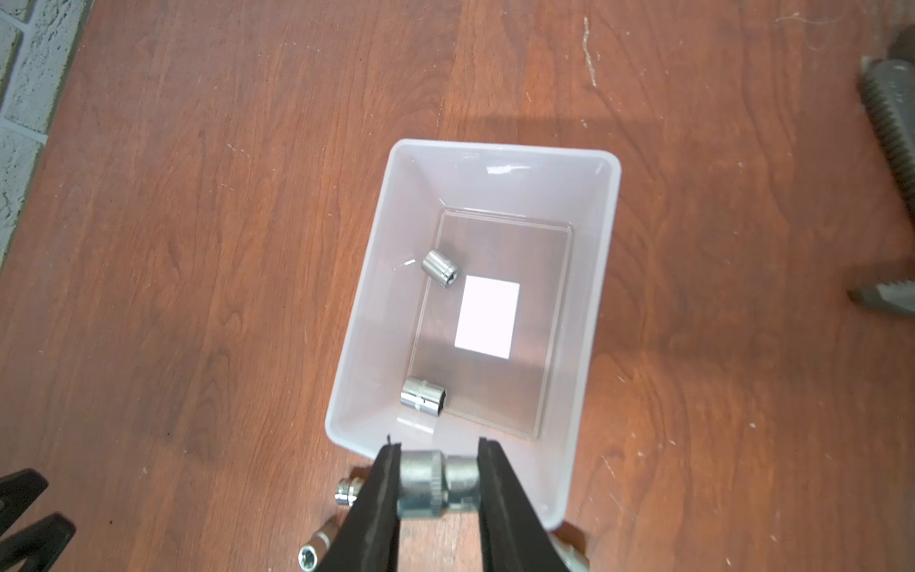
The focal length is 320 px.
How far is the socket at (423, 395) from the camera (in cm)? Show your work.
Physical size ≈ 2.7 cm
Edges: (402, 388), (443, 403)
Size in pixels = √((443 - 402)² + (403 - 388)²) = 44 px
Distance = focal length × physical size / size in pixels = 320 × 2.7 / 44 = 19.6 cm
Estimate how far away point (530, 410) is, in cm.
19.5
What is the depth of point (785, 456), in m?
0.162
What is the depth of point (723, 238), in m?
0.184
